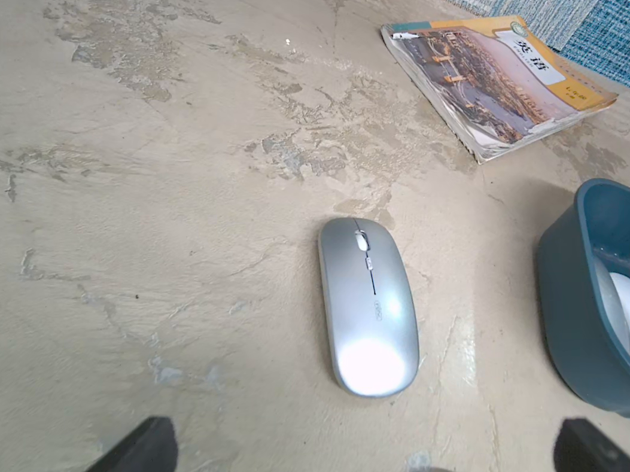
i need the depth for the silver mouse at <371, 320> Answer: Around 232 millimetres
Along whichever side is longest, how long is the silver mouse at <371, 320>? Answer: Around 103 millimetres
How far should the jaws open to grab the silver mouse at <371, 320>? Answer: Around 53 millimetres
